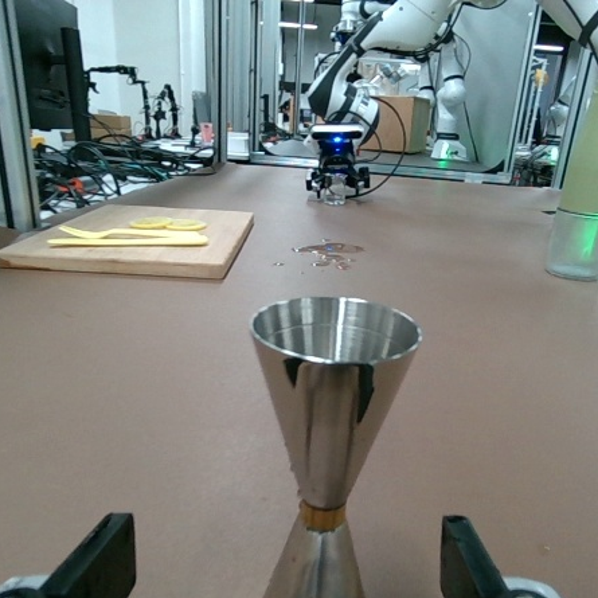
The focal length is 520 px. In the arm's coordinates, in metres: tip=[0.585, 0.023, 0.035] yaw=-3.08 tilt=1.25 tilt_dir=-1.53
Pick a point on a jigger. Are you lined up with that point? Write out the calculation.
Jigger: pixel (313, 370)
Going straight down, the gripper lands at: (291, 526)
Offset right in the picture ≈ 0.005 m
Offset up in the picture ≈ -0.017 m (measured parallel to the ground, though from here the point appears above the landing spot)
Picture right, in the arm's axes = (cos(yaw), sin(yaw)) = (cos(-3.08), sin(-3.08)) = (-0.998, -0.062)
Picture up, in the arm's axes = (-sin(yaw), cos(yaw)) = (0.062, -0.998)
Move = offset right × picture right + offset up × picture up = 0.005 × (-0.998, -0.062) + (-0.017) × (0.062, -0.998) = (-0.006, 0.017) m
Target = tip + move = (0.585, 0.023) + (-0.006, 0.017) = (0.579, 0.040) m
Distance to move = √((-0.006)² + 0.017²) = 0.018 m
Lined up (within 0.02 m)? 0.018 < 0.02, so yes
